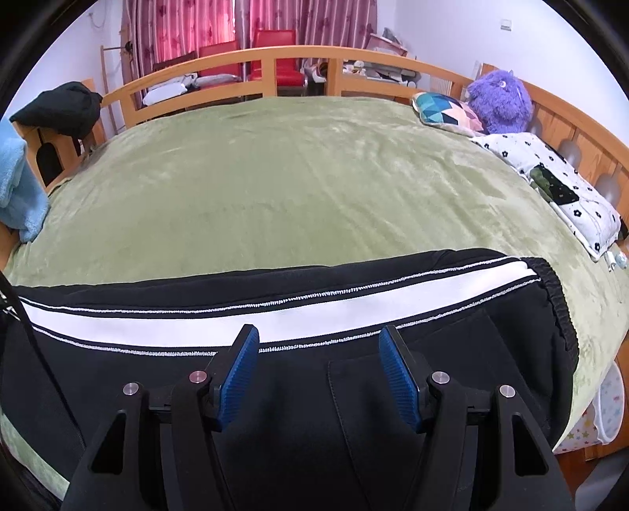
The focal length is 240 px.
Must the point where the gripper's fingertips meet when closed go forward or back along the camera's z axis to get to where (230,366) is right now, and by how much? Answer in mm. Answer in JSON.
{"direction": "back", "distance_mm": 47}

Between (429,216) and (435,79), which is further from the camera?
(435,79)

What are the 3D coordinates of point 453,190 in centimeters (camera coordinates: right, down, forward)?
(26.5, -15.3, 41.0)

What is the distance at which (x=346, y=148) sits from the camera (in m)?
0.500

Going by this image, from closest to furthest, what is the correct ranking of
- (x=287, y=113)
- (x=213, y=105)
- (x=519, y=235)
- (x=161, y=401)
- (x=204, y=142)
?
1. (x=161, y=401)
2. (x=519, y=235)
3. (x=204, y=142)
4. (x=287, y=113)
5. (x=213, y=105)

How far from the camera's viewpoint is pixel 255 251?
0.934ft

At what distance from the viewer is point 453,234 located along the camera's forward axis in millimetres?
322

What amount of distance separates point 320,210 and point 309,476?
1.029 ft

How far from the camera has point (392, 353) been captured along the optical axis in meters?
0.095

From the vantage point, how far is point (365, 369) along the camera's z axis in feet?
0.485

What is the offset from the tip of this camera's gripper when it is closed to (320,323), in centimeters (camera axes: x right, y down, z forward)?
(0.0, 0.4, 4.4)

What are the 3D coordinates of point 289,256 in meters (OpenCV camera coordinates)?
(-0.035, -0.013, 0.280)

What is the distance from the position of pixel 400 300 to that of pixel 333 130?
560 millimetres

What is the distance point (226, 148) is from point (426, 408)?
1.981 ft

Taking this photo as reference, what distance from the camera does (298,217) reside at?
1.074 feet

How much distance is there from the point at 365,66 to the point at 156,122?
154.7 cm

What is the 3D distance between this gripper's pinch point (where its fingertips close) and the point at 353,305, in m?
0.059

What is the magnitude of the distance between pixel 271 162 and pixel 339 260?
28.3cm

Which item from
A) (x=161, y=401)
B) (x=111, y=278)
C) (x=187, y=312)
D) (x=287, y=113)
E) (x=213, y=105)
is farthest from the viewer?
(x=213, y=105)

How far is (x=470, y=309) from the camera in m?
0.175

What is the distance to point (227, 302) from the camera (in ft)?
0.616

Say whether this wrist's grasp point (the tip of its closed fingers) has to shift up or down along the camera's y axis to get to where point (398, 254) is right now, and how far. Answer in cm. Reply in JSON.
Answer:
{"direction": "up", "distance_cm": 5.3}

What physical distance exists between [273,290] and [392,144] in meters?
0.522

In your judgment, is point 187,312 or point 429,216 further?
point 429,216

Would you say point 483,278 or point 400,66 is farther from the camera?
point 400,66

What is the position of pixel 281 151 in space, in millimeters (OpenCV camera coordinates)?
(-81, -249, 476)

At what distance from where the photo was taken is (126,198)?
1.241 feet
